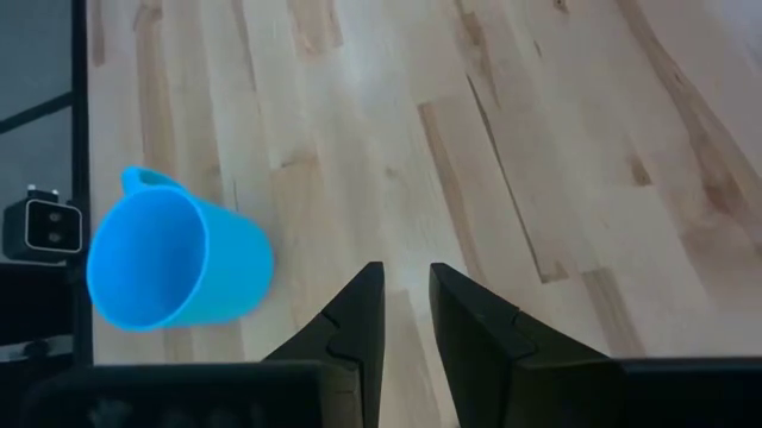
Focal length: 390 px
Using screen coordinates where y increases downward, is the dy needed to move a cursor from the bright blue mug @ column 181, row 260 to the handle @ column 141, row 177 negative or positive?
negative
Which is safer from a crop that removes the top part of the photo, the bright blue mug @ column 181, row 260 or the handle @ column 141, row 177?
the bright blue mug
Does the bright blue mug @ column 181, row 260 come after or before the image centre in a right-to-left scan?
after
